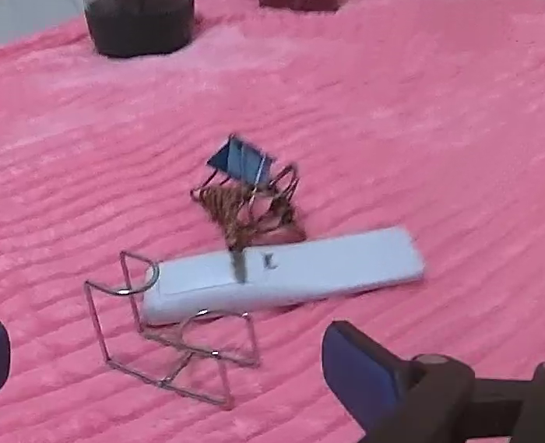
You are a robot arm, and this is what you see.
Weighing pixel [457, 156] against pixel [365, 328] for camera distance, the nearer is pixel [365, 328].
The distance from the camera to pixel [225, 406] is 24.0 cm.
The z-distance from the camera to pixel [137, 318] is 27.9 cm.
